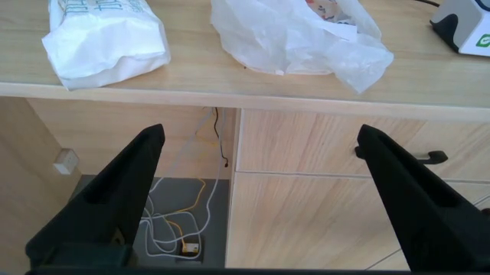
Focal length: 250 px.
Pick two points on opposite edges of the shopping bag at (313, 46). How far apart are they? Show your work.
Actual size ≈ 19.0 cm
Edges: (222, 46), (384, 46)
Size in pixels = 384 − 222 = 162 px
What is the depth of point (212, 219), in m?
1.173
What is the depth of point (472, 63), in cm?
35.2
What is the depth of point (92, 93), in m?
0.264
